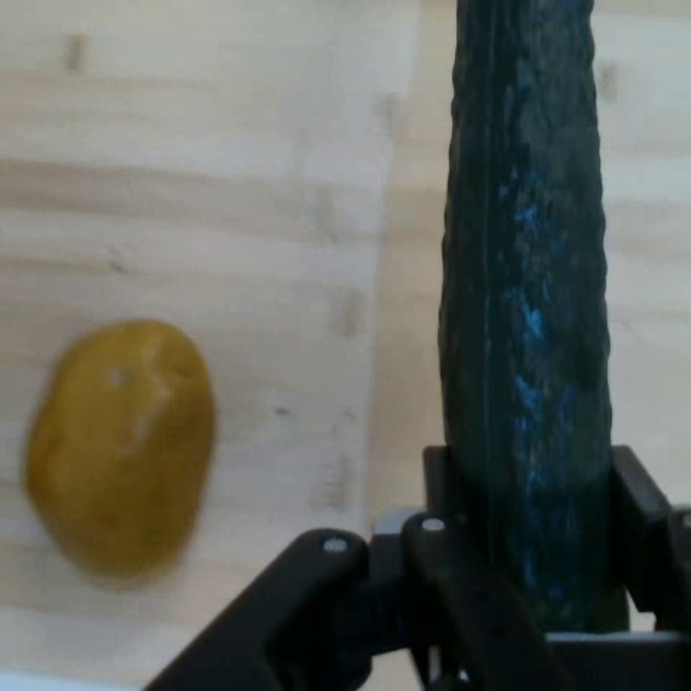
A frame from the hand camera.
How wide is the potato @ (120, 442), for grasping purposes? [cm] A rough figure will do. I'd estimate 6 centimetres.
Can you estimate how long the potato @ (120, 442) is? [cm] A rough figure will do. About 9 centimetres.
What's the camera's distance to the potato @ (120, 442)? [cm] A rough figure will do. I'd estimate 30 centimetres.
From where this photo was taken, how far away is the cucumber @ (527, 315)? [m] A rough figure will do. The depth is 0.16 metres.
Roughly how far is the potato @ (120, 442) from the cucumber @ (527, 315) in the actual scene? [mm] My estimate is 181 millimetres.
